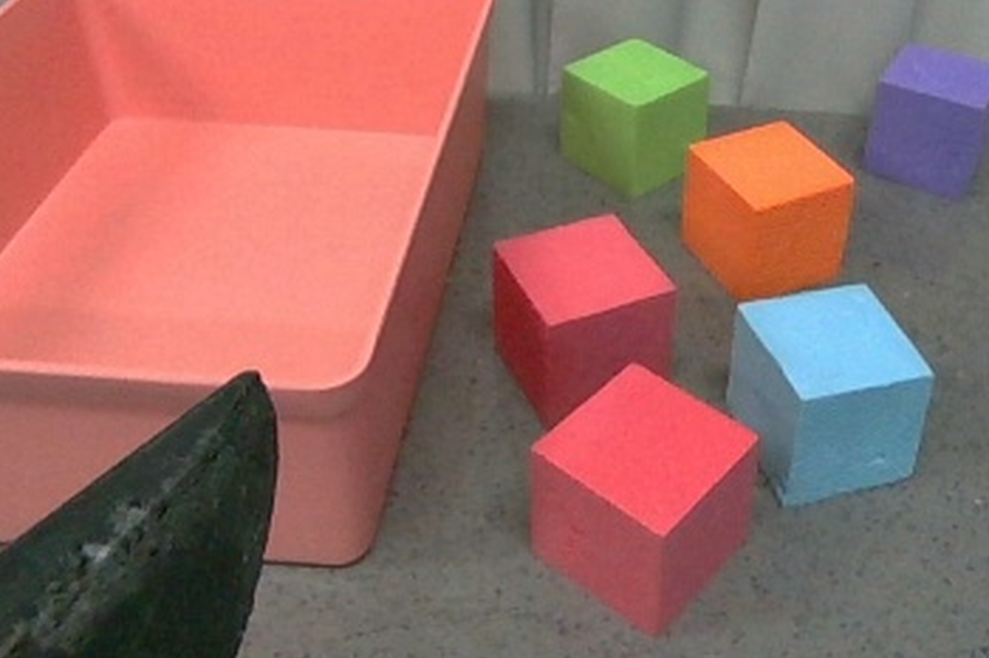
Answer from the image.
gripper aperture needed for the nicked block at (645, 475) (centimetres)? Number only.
8.2
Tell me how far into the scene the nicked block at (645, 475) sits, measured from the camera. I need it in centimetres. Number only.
38.4
